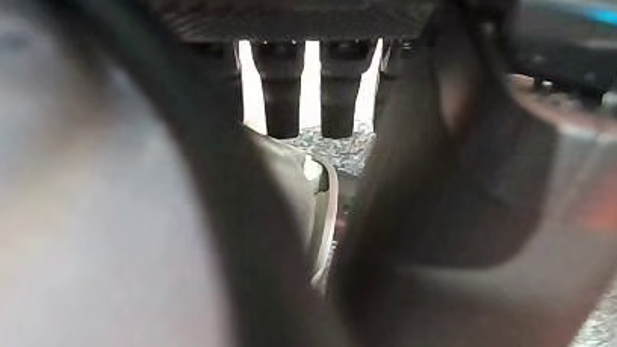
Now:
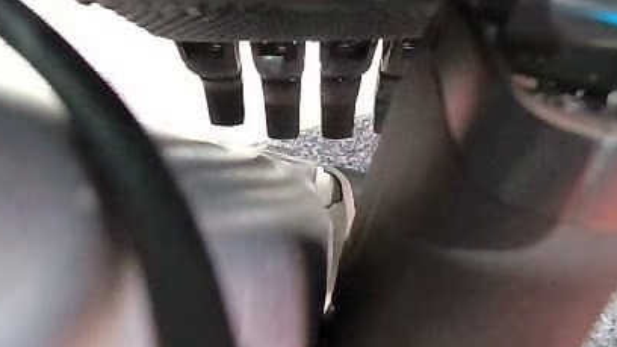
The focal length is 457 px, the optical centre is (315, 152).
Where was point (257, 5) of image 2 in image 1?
on the gripper
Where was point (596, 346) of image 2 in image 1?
out of view
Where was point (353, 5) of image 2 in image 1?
on the gripper
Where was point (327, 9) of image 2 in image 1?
on the gripper
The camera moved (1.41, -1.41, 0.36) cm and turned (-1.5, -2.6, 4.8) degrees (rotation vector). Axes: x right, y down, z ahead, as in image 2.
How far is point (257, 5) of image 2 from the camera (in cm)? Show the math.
Match in image 1: it moves with the camera, so can't triangulate
Depth by eye ~ 7.1 cm
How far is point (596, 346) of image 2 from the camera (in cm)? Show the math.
Match in image 1: out of view, so can't triangulate
Depth by eye ~ 48.7 cm
